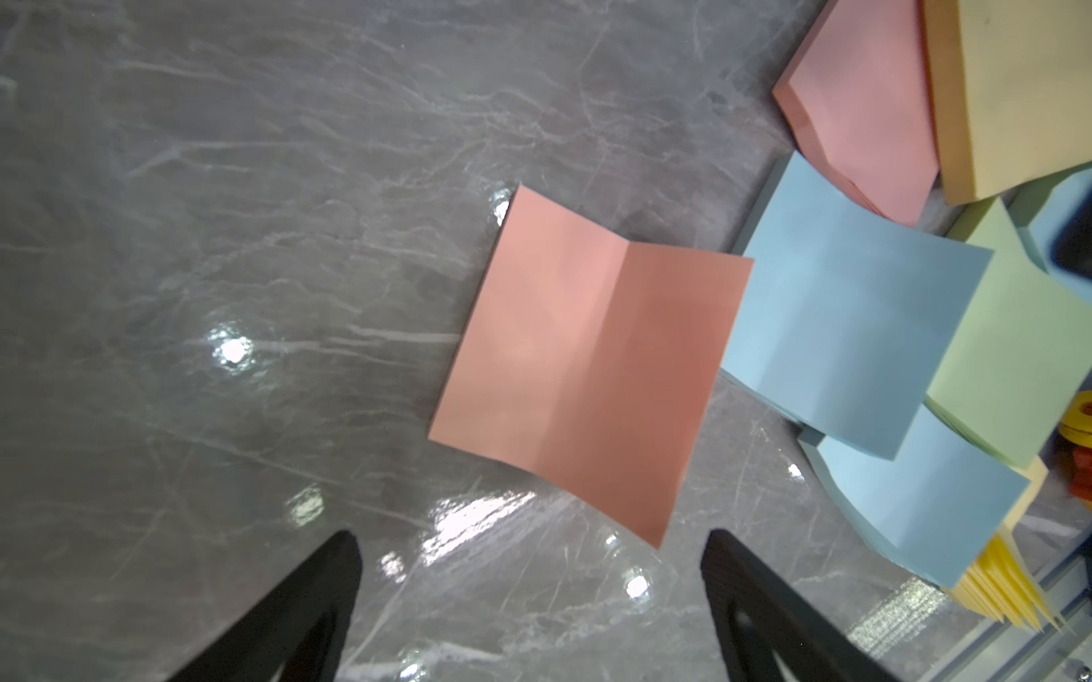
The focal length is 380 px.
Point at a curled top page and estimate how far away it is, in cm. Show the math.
Location: (578, 391)
Opposite edges: (548, 480), (627, 240)
Apparent size = sqrt((627 - 548)^2 + (480 - 240)^2) = 253 px
True size ≈ 7.7 cm
Depth = focal length * true size / apparent size = 380 * 7.7 / 253 = 11.6 cm
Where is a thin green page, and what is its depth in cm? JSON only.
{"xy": [980, 385], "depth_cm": 16.1}
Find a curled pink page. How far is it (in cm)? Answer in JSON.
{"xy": [851, 91], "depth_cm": 13.8}
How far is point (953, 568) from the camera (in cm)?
14.7
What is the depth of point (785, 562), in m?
0.16
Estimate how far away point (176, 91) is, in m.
0.10
